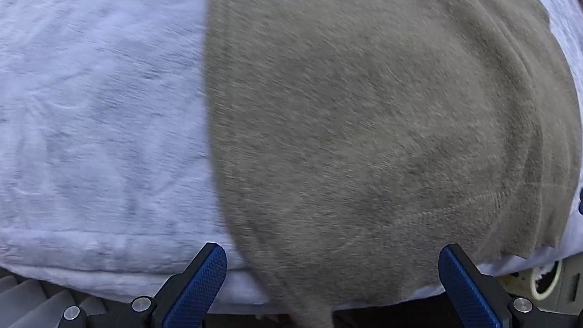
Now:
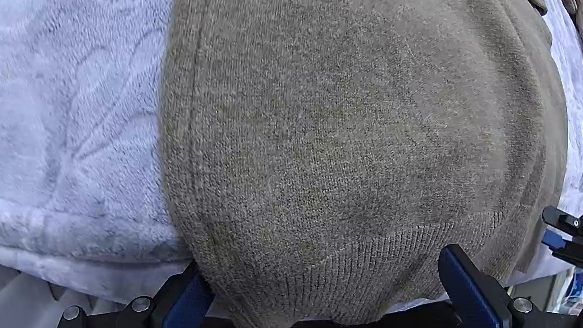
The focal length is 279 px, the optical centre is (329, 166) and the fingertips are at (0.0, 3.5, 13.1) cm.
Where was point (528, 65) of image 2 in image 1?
[512, 54]
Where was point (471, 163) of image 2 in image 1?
[461, 154]
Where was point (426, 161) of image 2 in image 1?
[416, 159]
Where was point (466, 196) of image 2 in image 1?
[461, 182]
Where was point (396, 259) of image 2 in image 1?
[408, 242]
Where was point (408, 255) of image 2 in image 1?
[417, 238]
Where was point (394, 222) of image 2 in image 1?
[398, 211]
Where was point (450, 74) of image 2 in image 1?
[431, 83]
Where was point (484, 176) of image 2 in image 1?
[476, 163]
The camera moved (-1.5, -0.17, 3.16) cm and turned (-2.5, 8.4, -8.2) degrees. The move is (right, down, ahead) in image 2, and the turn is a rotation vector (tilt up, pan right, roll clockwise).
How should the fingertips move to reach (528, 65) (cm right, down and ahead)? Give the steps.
In image 1: (512, 54)
Lens distortion: too large to triangulate
Estimated depth ≈ 14.0 cm
Right of the camera ≈ 13.1 cm
Down from the camera ≈ -6.6 cm
From the fingertips = (right, down, depth) - fingertips = (13.1, -6.6, 14.0) - (0.0, 3.5, 13.1) = (13.1, -10.1, 0.9) cm
Between the fingers? no
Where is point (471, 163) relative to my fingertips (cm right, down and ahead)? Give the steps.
In image 1: (461, 154)
Lens distortion: significant, but it mostly cancels in the depth
Without the rotation = (461, 154) rotated by (2.5, -8.4, 8.2) degrees = (415, 158)
Shift in x = 415 - 471 = -56 px
Pixels from centre = 415 - 329 = 86 px
Depth = (focal length · move right - pixels from centre · move ahead) / shift = (279 · (-1.5) - 86 · 3.16) / (-56) = (-418.5 - 271.76) / (-56) = -690.26 / (-56) = 12.3 cm
Right of the camera ≈ 6.9 cm
Down from the camera ≈ -0.2 cm
From the fingertips = (right, down, depth) - fingertips = (6.9, -0.2, 12.3) - (0.0, 3.5, 13.1) = (6.9, -3.7, -0.8) cm
Between the fingers? no
